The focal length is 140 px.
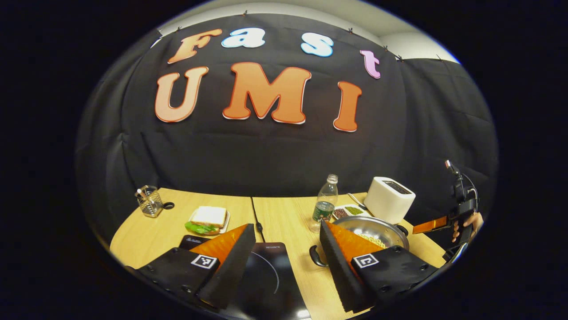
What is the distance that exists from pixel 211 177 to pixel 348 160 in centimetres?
69.1

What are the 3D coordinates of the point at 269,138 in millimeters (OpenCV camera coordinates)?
(-61, -110, 597)

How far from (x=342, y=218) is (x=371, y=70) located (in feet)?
2.979

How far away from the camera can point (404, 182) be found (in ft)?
2.691

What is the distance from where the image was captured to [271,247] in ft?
0.944

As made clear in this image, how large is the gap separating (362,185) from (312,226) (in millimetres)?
518

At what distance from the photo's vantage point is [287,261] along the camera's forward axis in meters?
0.249

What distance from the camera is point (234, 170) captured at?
0.623 metres

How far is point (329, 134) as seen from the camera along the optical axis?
62.3cm

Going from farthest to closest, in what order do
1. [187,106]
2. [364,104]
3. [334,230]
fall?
[364,104] > [187,106] > [334,230]

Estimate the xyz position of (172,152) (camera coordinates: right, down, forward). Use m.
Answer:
(-0.548, -0.048, 0.543)

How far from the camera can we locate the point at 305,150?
0.635 metres

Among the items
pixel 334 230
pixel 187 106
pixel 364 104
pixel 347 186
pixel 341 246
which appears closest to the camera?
pixel 341 246

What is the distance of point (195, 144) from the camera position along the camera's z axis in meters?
0.552

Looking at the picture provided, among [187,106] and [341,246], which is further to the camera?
[187,106]

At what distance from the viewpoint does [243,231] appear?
121 millimetres

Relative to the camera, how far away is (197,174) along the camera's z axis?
1.974 feet

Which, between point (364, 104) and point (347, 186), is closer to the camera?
point (364, 104)

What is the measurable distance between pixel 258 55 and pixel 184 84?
36.9 cm

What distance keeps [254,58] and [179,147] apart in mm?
588

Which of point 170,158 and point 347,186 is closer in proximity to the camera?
point 170,158

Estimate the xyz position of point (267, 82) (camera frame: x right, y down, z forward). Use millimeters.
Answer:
(-68, -379, 515)

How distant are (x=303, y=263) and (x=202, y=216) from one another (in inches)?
13.31
